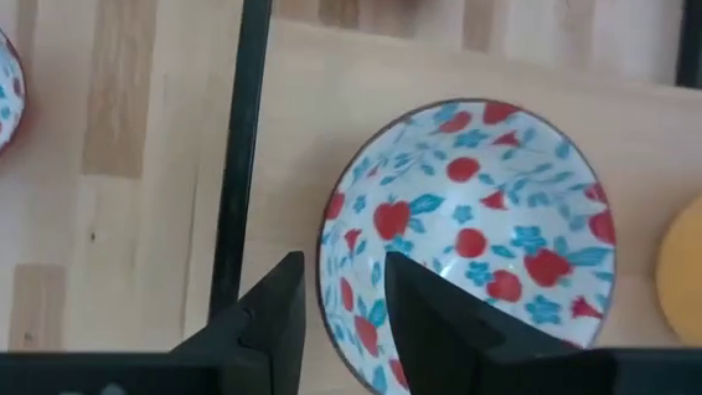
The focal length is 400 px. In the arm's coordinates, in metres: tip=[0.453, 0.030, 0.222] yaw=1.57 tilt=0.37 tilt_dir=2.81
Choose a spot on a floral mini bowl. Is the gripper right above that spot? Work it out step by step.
Floral mini bowl: pixel (468, 230)
Going straight down, the gripper lands at: (306, 232)
Gap right in the image ≈ 0.076 m
Gap up in the image ≈ 0.001 m
Image right, in the arm's axes = (cos(yaw), sin(yaw)) = (cos(1.57), sin(1.57)) = (0.001, 1.000)
Image up, in the arm's axes = (-sin(yaw), cos(yaw)) = (-1.000, 0.001)
Move = gap right * image right + gap up * image up = 0.076 * (0.001, 1.000) + 0.001 * (-1.000, 0.001) = (-0.001, 0.076) m
Target = tip + move = (0.453, 0.030) + (-0.001, 0.076) = (0.452, 0.106) m
Length of the move = sqrt((-0.001)^2 + 0.076^2) = 0.076 m
Lined up (within 0.02 m)? 0.076 >= 0.02, so no
